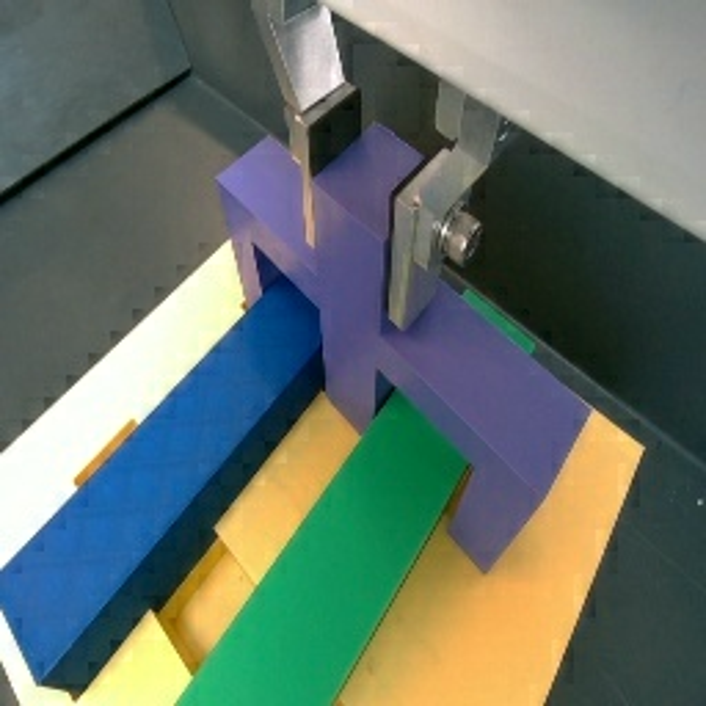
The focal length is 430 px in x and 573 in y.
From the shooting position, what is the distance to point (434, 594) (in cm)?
17.4

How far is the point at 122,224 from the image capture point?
1.139 ft

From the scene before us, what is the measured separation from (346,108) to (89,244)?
0.289m

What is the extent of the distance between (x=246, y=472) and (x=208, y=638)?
5.8 cm

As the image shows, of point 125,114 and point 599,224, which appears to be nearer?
point 599,224

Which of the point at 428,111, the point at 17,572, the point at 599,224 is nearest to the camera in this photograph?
the point at 17,572

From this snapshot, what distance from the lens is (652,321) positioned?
0.796 ft

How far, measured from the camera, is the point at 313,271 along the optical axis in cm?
16.2

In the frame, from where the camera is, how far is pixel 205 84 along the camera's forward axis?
1.423 ft

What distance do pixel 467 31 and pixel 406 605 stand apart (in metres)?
0.154

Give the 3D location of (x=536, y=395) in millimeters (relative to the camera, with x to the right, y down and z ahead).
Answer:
(62, 10, 138)

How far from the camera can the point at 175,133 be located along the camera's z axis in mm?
399

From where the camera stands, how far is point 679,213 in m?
0.062

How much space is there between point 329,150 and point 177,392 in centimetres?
10.2

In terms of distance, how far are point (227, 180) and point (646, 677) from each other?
26.2 cm

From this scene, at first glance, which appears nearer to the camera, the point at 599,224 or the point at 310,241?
the point at 310,241

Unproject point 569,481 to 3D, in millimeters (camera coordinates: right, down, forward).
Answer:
(101, 44, 193)

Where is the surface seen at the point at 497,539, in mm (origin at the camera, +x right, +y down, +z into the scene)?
(56, 51, 156)

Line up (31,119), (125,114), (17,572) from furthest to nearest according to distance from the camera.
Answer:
(125,114) > (31,119) > (17,572)

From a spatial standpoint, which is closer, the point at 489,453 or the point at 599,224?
the point at 489,453

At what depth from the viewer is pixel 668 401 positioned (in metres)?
0.252

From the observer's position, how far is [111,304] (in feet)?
1.020
